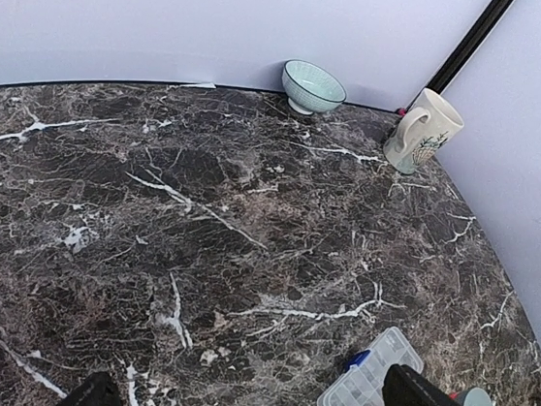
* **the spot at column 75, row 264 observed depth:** 251 millimetres.
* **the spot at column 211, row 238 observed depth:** 329 millimetres.
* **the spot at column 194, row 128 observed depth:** 416 millimetres.
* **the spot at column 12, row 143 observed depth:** 286 millimetres.
